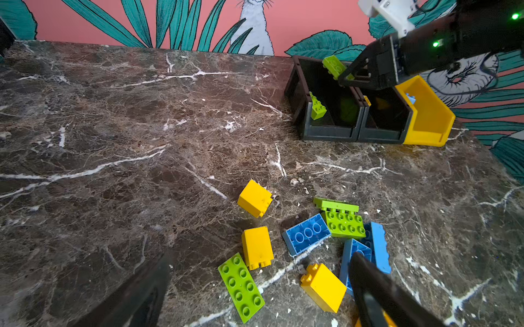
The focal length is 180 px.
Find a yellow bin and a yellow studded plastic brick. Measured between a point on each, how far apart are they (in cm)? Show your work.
Yellow bin: at (434, 117), depth ≈ 44.4 cm
Yellow studded plastic brick: at (322, 286), depth ≈ 22.6 cm
Difference in the image plane ≈ 42.2 cm
Depth difference = 44.4 - 22.6 = 21.8 cm
Total distance = sqrt(difference in the image plane^2 + depth difference^2) = sqrt(42.2^2 + 21.8^2) = 47.5 cm
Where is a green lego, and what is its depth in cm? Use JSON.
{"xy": [243, 290], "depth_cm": 22.5}
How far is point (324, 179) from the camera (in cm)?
34.8
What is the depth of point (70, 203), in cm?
24.5
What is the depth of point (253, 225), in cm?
27.9
